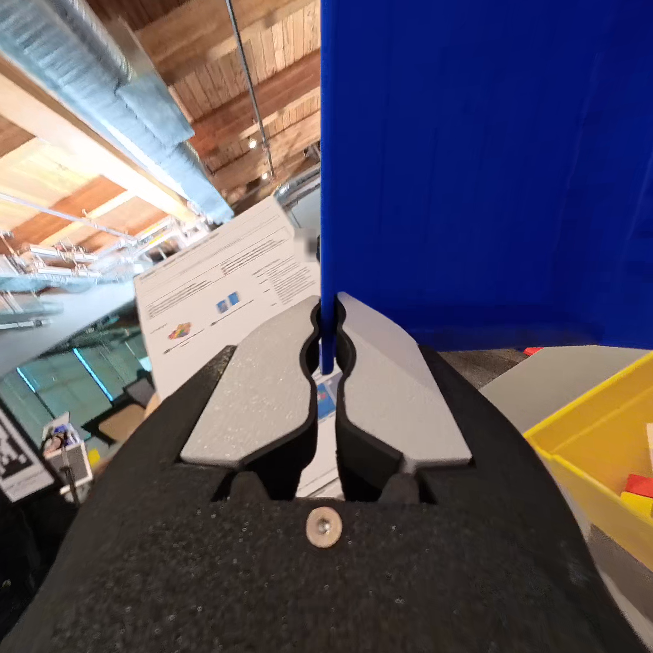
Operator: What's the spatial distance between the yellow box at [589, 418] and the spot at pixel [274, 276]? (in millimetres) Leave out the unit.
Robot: 393
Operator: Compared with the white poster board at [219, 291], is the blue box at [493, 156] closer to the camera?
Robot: yes
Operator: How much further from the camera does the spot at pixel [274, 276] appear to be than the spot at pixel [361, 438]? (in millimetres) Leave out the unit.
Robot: 374
